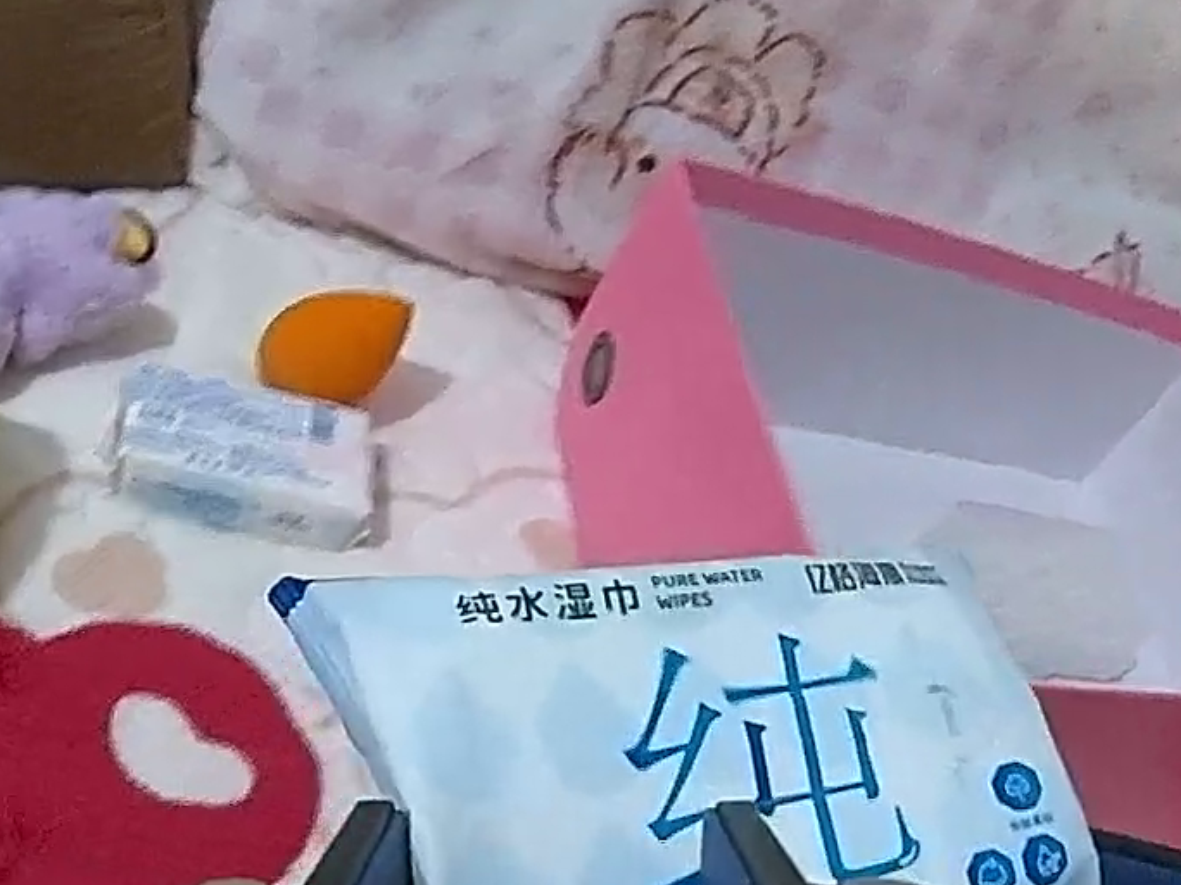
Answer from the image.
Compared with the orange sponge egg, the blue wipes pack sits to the right in the photo.
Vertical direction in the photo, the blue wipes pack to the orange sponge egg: up.
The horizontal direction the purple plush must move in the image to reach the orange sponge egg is right.
